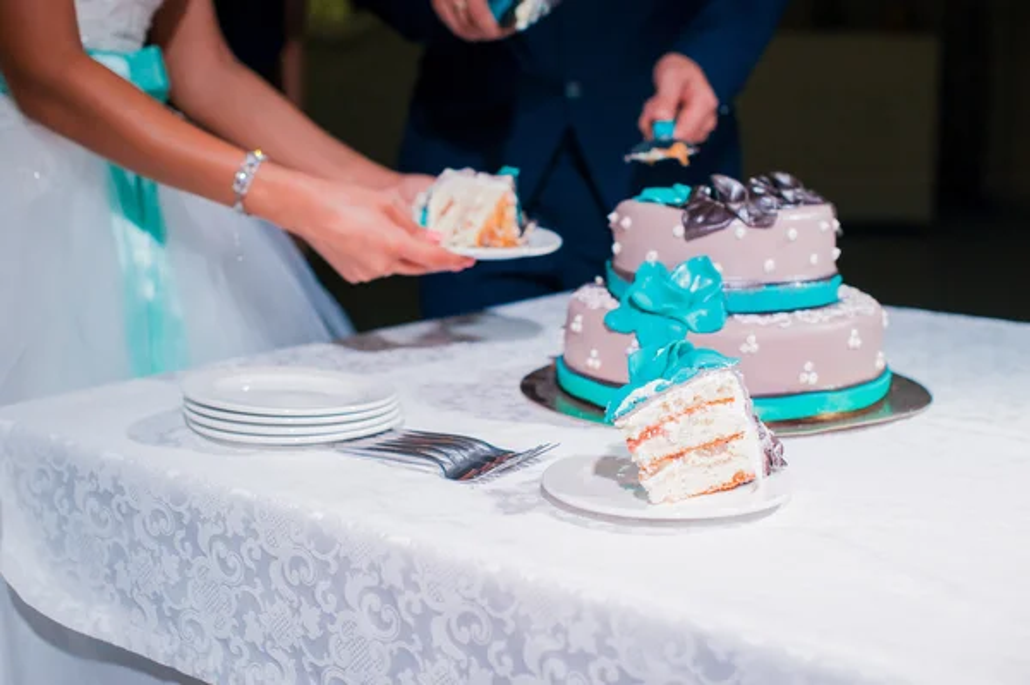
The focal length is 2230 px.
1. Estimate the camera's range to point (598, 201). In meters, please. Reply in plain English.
Close to 2.60 m.
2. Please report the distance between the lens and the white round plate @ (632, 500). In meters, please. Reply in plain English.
I'd estimate 1.52 m.
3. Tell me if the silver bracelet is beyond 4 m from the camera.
no
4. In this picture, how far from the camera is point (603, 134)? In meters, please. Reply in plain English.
Roughly 2.58 m.
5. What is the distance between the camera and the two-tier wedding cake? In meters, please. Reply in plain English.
It's about 1.77 m away.
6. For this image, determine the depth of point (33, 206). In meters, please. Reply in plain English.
Roughly 2.12 m.
